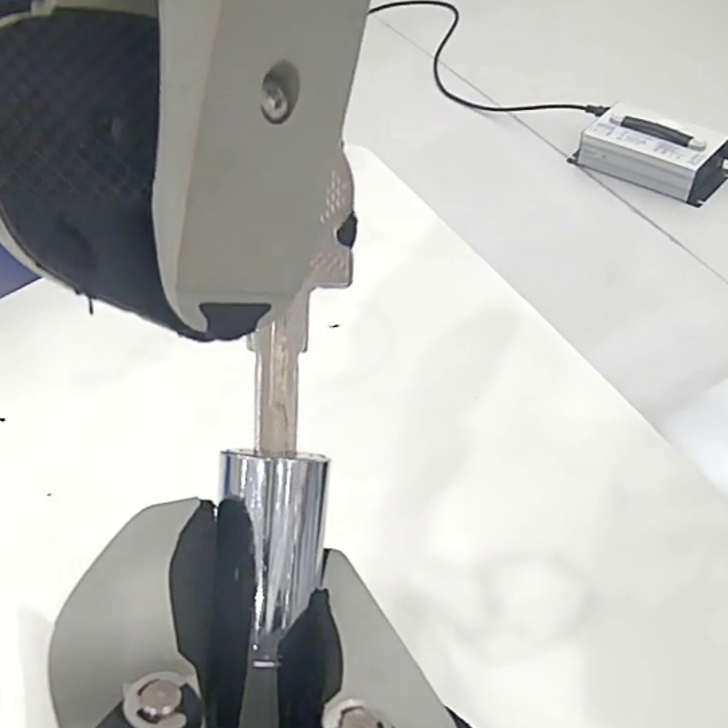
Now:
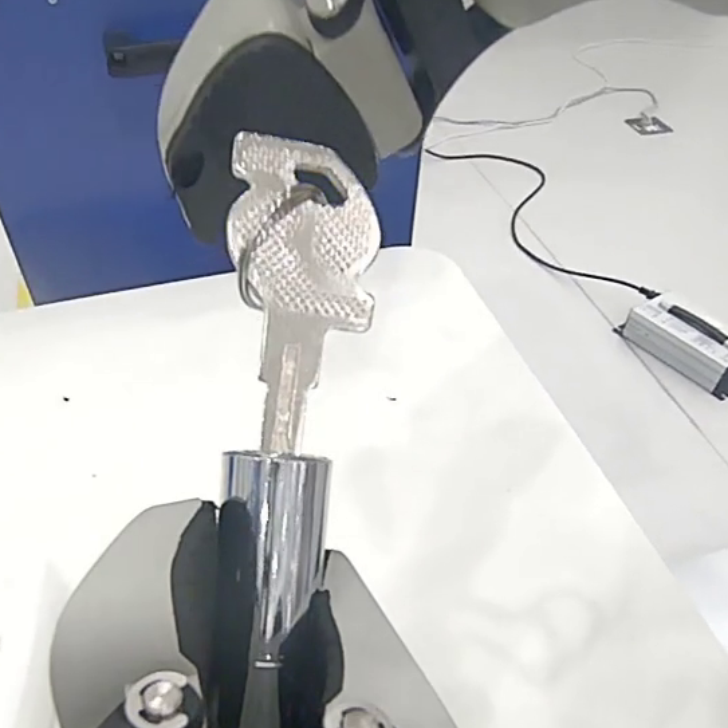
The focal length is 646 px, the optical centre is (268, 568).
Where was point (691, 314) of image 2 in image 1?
[646, 122]
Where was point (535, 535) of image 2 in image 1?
[514, 439]
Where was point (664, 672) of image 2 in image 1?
[678, 556]
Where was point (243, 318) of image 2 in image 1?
hidden
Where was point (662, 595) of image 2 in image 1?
[662, 471]
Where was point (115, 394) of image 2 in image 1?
[50, 400]
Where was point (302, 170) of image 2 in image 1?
moved
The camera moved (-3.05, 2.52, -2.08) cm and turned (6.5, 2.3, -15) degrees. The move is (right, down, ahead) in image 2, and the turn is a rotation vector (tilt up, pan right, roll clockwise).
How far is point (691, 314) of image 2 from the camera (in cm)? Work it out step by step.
Same point in image 1: (646, 122)
Lens distortion: too large to triangulate
Estimated depth ≈ 137.3 cm
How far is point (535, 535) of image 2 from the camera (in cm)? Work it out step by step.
Same point in image 1: (514, 439)
Lens distortion: small
Without the rotation = (514, 439) rotated by (-6.5, -2.3, 15) degrees = (497, 577)
Parallax in y = 577 − 535 = 42 px
Pixels from centre = 577 − 568 = 9 px
Depth = (focal length × move down − pixels from centre × move ahead) / parallax = (646 × 2.52 − 9 × (-2.08)) / 42 = (1627.92 − (-18.72)) / 42 = 1646.64 / 42 = 39.2 cm
